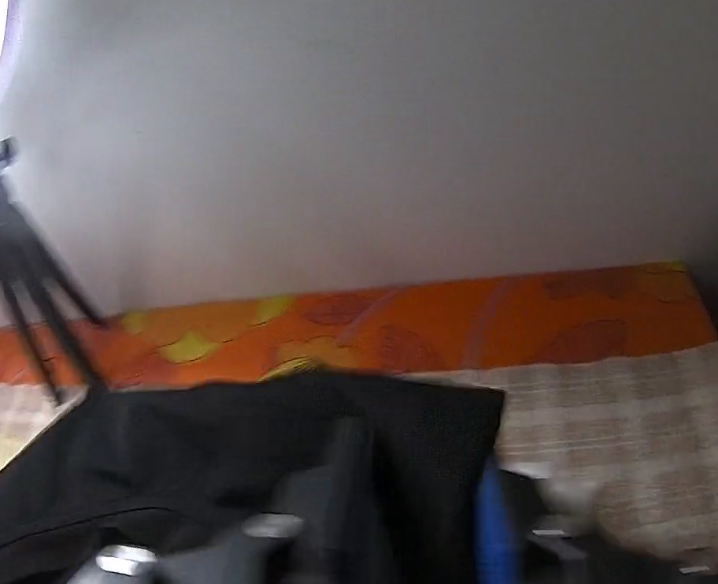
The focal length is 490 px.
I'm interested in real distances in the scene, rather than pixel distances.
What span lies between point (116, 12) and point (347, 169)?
0.170m

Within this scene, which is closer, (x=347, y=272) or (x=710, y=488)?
(x=710, y=488)

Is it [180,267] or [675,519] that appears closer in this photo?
[675,519]

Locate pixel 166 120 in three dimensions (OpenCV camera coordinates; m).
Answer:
(-0.117, -0.103, 0.269)

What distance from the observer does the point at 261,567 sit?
0.074m

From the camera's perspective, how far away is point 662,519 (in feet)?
0.615

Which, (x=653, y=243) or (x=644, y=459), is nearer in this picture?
(x=644, y=459)

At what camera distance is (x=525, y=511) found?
0.086m

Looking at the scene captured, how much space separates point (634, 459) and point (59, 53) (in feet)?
1.315

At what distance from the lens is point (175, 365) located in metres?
0.338

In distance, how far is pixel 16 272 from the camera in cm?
25.9

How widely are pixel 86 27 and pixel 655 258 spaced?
0.403 m

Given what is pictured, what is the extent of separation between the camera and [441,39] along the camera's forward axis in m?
0.226

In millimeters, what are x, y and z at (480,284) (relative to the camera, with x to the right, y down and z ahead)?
(84, -6, 336)

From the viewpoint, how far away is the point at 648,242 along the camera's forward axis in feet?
0.986

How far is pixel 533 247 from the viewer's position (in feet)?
1.037

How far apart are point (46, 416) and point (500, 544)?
1.153 feet
